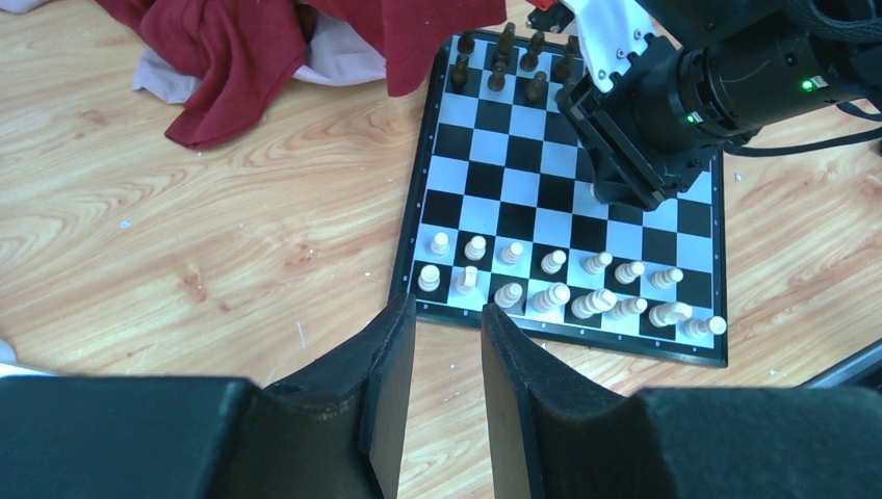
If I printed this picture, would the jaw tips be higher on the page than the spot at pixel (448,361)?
yes
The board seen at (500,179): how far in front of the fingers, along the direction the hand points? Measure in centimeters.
21.9 cm
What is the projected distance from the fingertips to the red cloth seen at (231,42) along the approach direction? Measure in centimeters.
25.3 cm
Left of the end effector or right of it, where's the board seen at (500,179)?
right
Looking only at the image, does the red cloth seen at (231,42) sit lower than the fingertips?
no
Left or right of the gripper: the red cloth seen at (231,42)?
left
